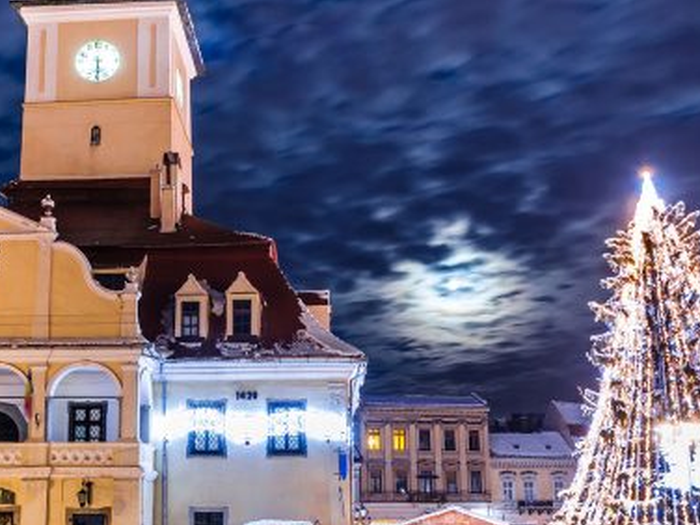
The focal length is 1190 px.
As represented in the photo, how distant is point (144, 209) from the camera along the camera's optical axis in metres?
49.1

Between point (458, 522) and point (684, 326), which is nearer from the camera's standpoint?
point (684, 326)

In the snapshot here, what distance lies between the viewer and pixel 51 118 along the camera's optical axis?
52530mm

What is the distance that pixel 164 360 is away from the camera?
40611 mm

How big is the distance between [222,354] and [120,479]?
6.20m

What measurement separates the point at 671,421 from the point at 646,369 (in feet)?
5.24

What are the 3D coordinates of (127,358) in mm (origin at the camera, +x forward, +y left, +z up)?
(37481, 7088, -3062)

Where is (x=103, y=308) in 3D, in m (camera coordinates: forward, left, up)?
(38.15, 8.02, -1.49)

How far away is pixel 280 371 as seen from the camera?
40.9 meters

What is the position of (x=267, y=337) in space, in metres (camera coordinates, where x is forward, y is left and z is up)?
(41.88, 2.94, -2.65)

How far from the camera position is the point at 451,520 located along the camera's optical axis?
50.9 metres

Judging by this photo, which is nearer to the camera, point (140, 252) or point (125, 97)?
point (140, 252)

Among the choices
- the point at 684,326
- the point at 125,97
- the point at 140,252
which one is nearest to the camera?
the point at 684,326

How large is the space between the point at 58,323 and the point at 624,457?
17911 mm

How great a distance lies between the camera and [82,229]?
47754 millimetres

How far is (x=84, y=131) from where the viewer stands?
172 ft

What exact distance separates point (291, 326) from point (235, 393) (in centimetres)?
316

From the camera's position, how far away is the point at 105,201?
4959cm

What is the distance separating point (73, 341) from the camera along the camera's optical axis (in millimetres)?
37443

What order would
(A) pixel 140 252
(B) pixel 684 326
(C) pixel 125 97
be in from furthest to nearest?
(C) pixel 125 97 > (A) pixel 140 252 > (B) pixel 684 326

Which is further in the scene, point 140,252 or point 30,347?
point 140,252

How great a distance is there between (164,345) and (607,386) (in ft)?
49.0

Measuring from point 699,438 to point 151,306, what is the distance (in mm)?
18969
